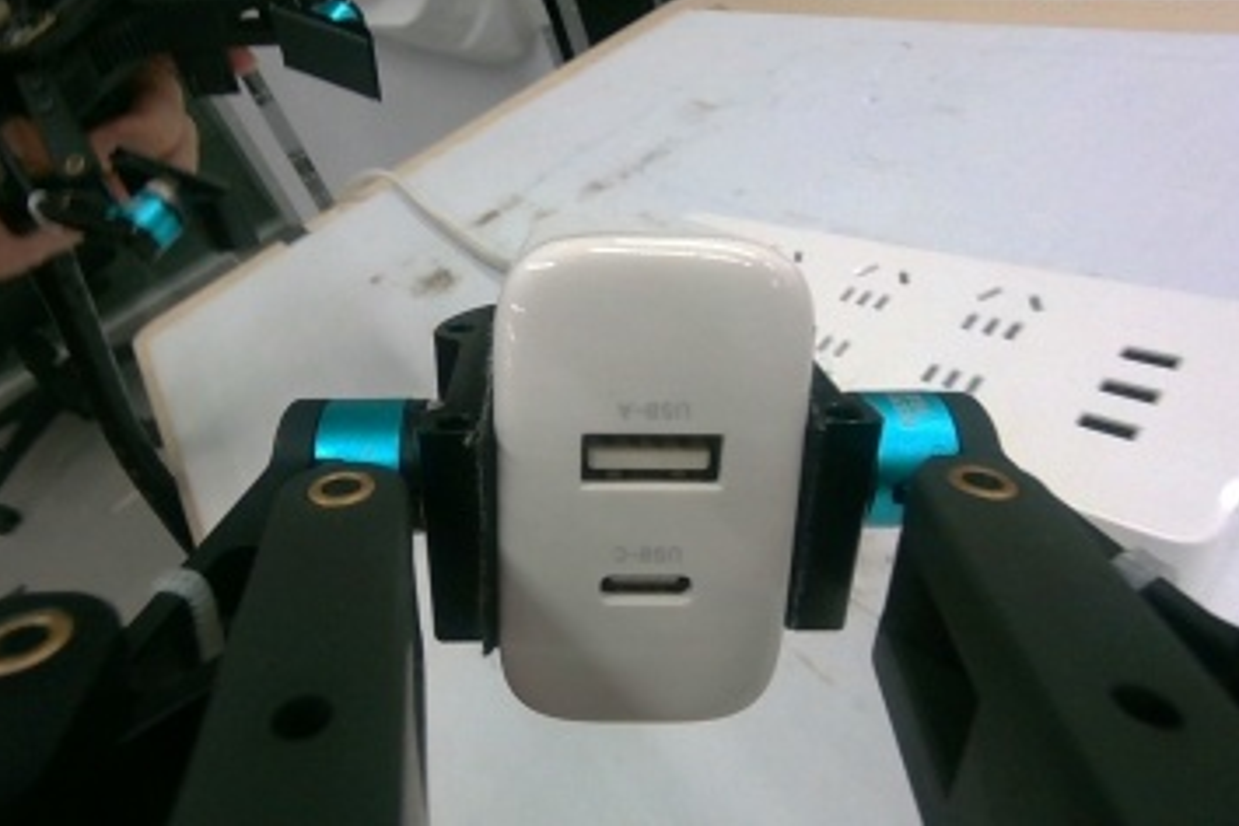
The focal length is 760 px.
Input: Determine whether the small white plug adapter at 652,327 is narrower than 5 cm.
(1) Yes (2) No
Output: 1
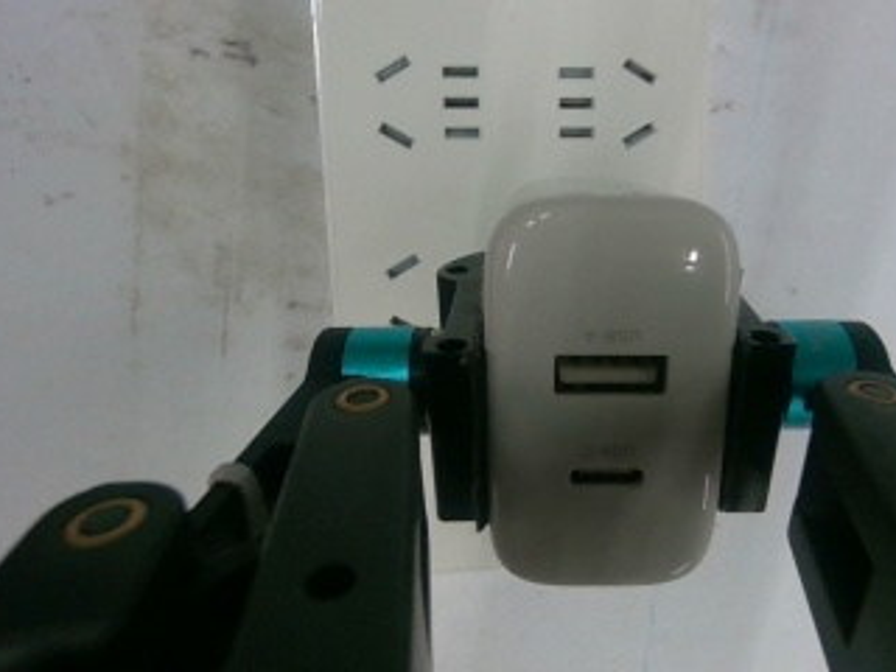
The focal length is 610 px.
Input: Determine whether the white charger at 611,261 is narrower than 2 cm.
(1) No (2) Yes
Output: 1
